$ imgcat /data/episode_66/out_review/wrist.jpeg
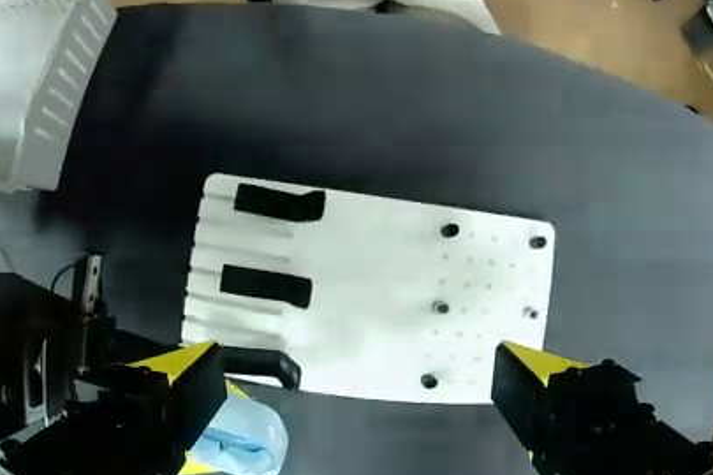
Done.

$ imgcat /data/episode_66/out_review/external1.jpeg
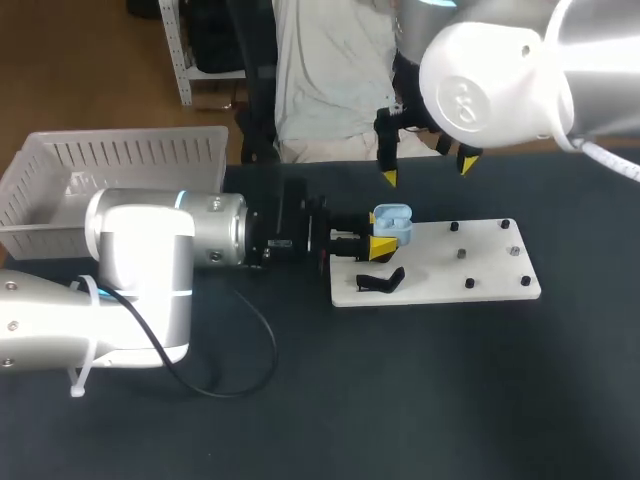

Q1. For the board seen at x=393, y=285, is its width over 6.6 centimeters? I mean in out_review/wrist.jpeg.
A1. yes

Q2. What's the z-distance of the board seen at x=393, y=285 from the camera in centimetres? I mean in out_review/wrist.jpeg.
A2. I'd estimate 28.2 centimeters.

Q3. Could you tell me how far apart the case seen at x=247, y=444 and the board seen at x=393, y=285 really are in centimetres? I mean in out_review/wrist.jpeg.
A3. About 17.4 centimeters apart.

